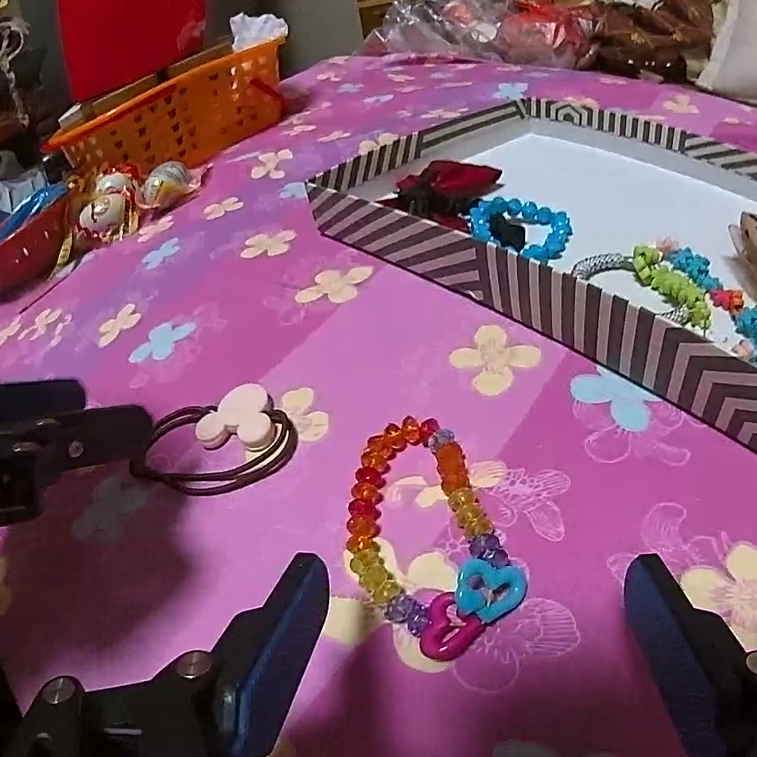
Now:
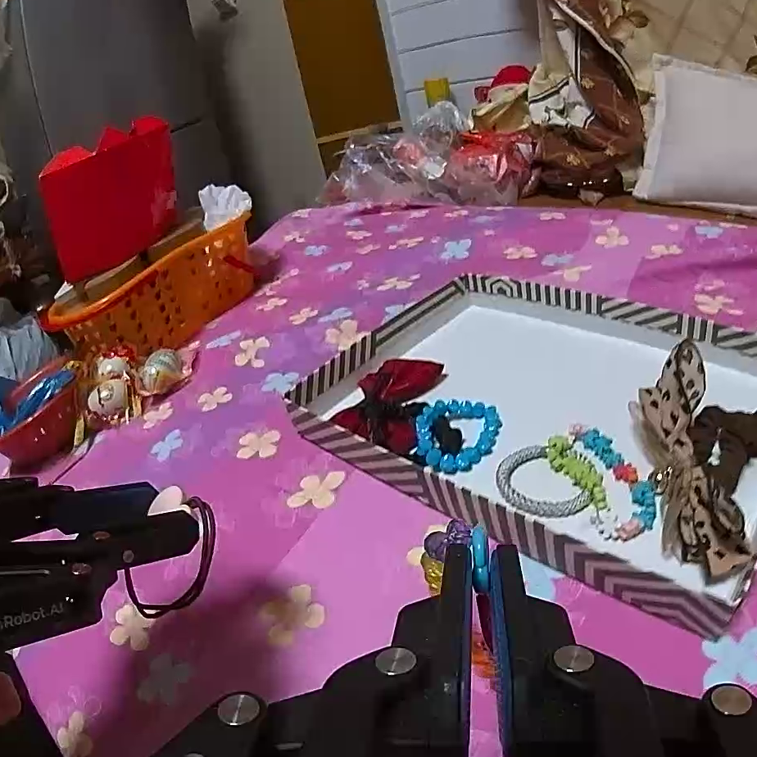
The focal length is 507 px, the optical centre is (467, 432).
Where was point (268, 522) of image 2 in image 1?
[269, 319]
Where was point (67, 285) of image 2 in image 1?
[74, 107]
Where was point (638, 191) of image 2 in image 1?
[702, 81]
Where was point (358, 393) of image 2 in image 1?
[396, 192]
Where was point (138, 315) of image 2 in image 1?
[147, 132]
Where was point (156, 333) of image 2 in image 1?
[165, 153]
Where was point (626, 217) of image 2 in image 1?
[693, 93]
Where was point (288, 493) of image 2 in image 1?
[298, 289]
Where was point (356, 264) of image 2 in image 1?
[397, 97]
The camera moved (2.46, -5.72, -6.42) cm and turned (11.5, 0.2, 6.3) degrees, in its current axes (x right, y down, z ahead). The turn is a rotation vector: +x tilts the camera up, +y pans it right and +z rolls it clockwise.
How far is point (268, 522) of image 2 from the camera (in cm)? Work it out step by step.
Match in image 1: (269, 319)
Lens distortion: too large to triangulate
Depth ≈ 31.5 cm
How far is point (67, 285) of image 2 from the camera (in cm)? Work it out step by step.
Match in image 1: (74, 107)
Lens distortion: too large to triangulate
Depth ≈ 49.7 cm
